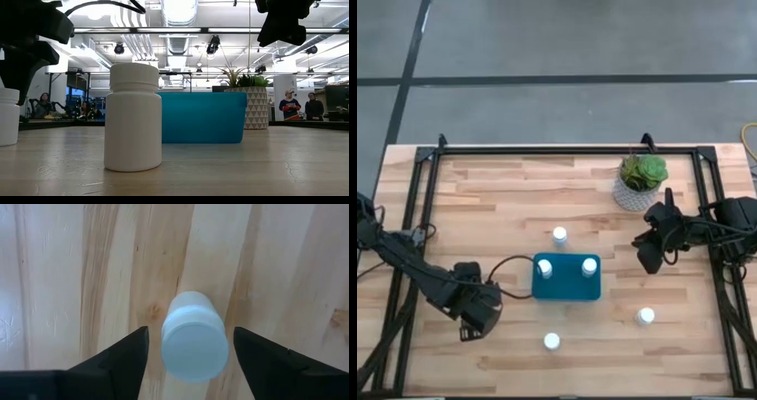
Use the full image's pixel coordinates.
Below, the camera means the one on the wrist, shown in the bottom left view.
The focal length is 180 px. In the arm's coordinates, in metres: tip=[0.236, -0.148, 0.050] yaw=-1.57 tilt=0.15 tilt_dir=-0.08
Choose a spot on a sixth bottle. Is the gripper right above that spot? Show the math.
Sixth bottle: at (194, 337)
Going straight down, the gripper lands at: (192, 334)
Error right in the picture: about -0.002 m
Error up in the picture: about 0.009 m
Picture right, in the arm's axes = (cos(yaw), sin(yaw)) = (cos(-1.57), sin(-1.57)) = (0.001, -1.000)
Picture up, in the arm's axes = (-sin(yaw), cos(yaw)) = (1.000, 0.001)
Move = error right * picture right + error up * picture up = -0.002 * (0.001, -1.000) + 0.009 * (1.000, 0.001) = (0.009, 0.002) m
New position = tip + move = (0.236, -0.148) + (0.009, 0.002) = (0.245, -0.146) m
Distance to move = sqrt(0.009^2 + 0.002^2) = 0.009 m
Lined up (within 0.02 m)? 0.009 < 0.02, so yes
